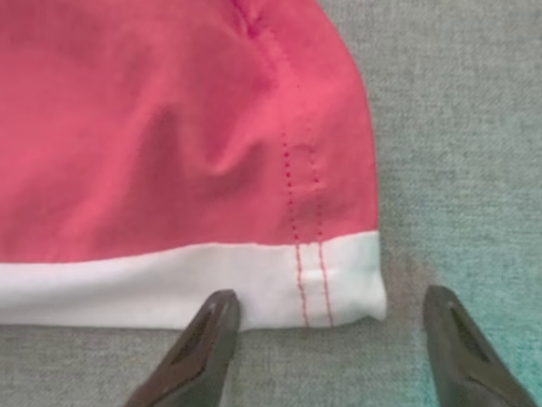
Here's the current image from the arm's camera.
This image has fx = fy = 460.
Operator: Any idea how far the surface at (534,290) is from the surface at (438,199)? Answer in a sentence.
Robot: The distance from the surface at (534,290) to the surface at (438,199) is 2.9 cm.
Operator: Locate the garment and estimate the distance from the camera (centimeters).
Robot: (6,126), 11.6 cm
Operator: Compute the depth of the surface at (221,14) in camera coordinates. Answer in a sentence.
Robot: Looking through the camera, the surface at (221,14) is about 11.0 cm away.
